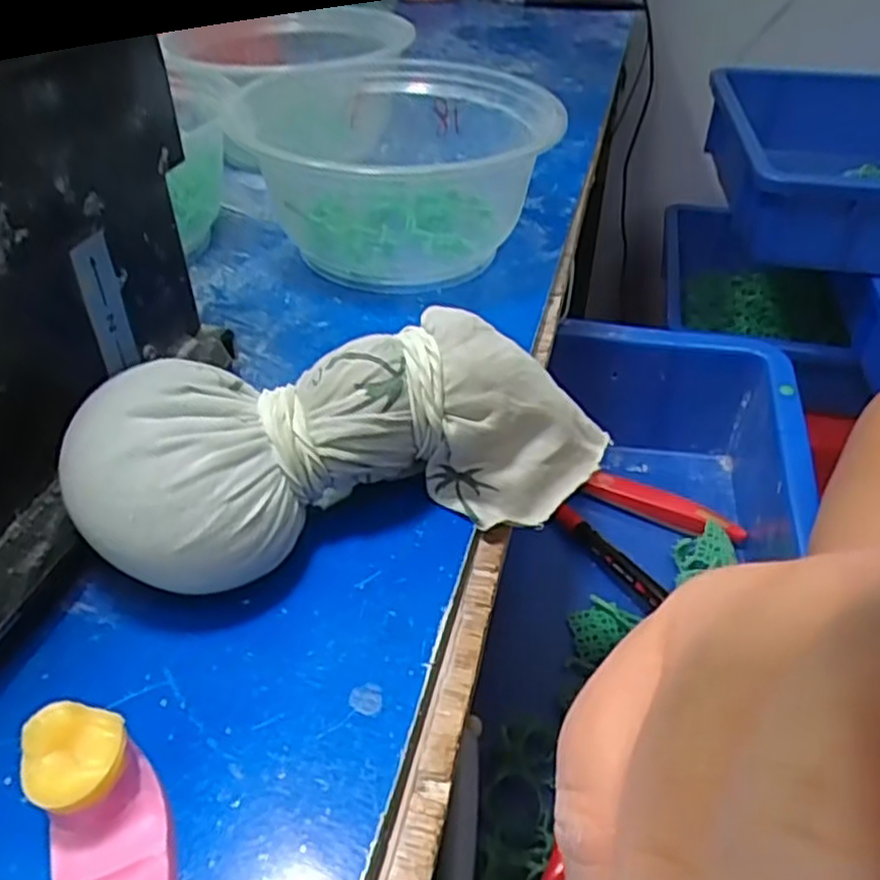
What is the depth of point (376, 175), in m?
0.307
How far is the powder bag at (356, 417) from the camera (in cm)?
20.8
